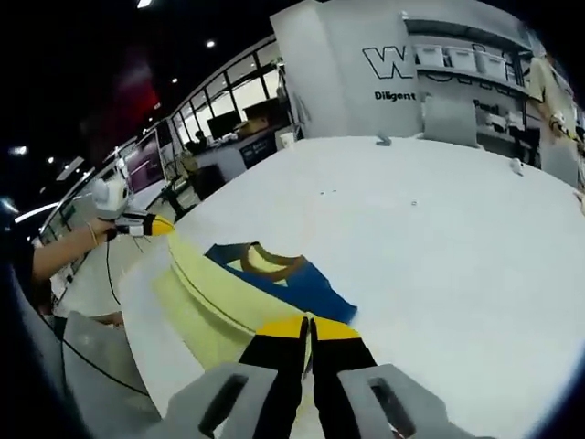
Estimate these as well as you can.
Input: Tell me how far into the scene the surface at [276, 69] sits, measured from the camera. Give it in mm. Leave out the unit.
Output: 2707
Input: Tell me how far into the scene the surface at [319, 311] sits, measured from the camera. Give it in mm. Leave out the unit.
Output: 241
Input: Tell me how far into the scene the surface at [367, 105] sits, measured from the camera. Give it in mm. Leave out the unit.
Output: 2073
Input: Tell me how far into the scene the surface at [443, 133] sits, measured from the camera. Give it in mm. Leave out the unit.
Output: 1108
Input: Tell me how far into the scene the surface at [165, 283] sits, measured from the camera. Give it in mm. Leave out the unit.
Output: 359
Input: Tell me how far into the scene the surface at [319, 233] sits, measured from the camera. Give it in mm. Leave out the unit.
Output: 381
